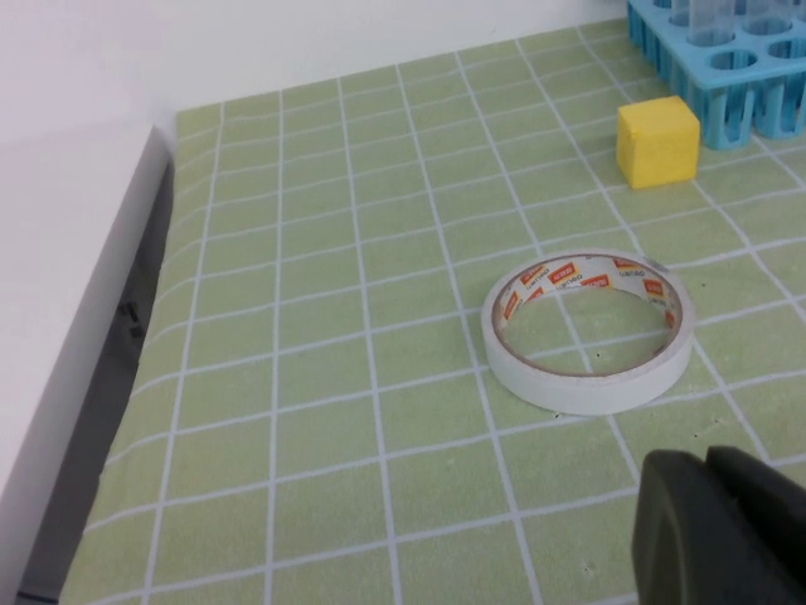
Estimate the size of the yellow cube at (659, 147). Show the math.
True span ≈ 5.0 cm
Edge pixels: (651, 99), (665, 183)
Apparent span = sqrt((665 - 651)^2 + (183 - 99)^2) = 85 px
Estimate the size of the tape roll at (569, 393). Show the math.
True span ≈ 9.2 cm
Edge pixels: (482, 332), (693, 332)
Apparent span = 693 - 482 = 211 px
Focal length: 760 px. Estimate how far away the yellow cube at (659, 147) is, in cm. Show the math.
Distance from the camera = focal length * true span / apparent span = 760 * 5.0 / 85 = 44.7 cm
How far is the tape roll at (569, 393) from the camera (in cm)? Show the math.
Distance from the camera = focal length * true span / apparent span = 760 * 9.2 / 211 = 33.1 cm
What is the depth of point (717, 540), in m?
0.086
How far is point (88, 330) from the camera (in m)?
0.484
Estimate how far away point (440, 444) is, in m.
0.338
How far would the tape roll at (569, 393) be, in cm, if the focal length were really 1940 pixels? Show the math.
Distance from the camera = focal length * true span / apparent span = 1940 * 9.2 / 211 = 84.6 cm
